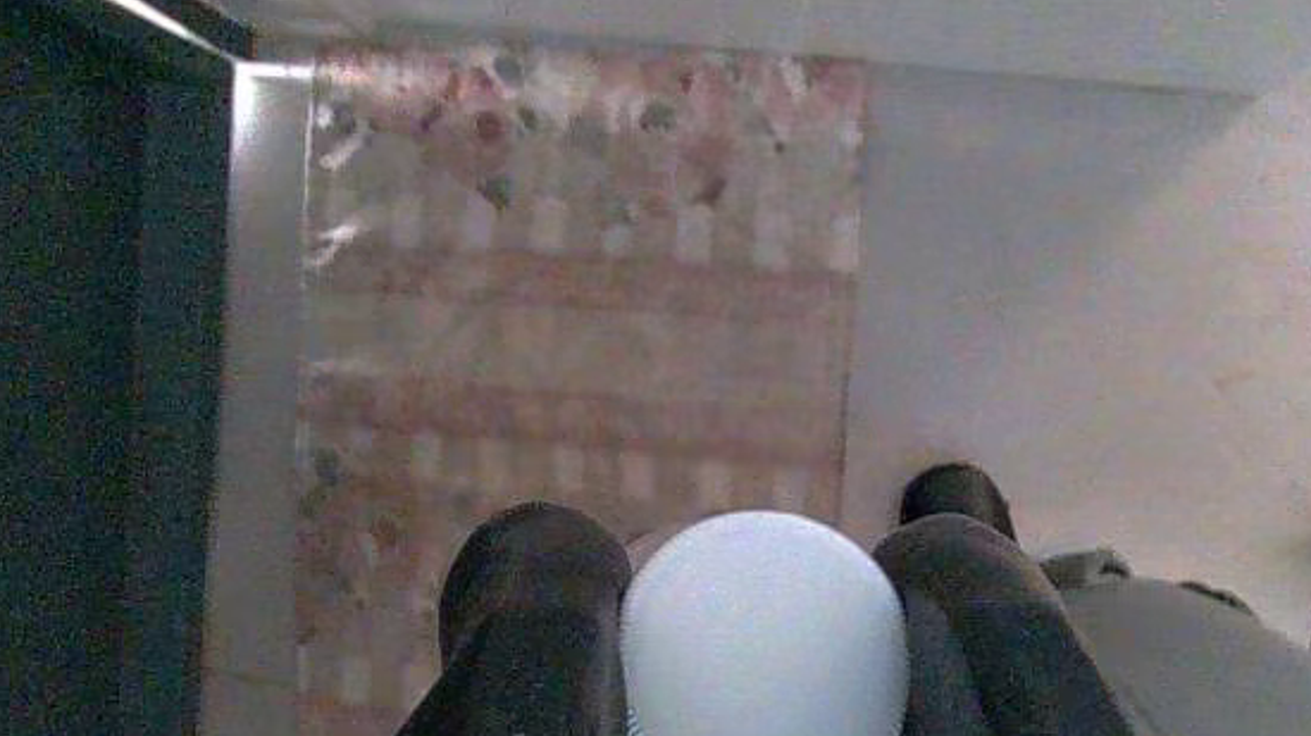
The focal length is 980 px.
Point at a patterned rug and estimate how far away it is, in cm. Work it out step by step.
Position in the image: (585, 253)
Opposite edges: (298, 455), (841, 476)
Size in the image = sqrt((841 - 298)^2 + (476 - 455)^2) = 543 px
Actual size ≈ 39.3 cm
Distance = focal length * actual size / size in the image = 980 * 39.3 / 543 = 70.9 cm
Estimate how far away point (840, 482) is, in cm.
65.2
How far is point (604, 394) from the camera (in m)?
0.670
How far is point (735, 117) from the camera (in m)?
0.629
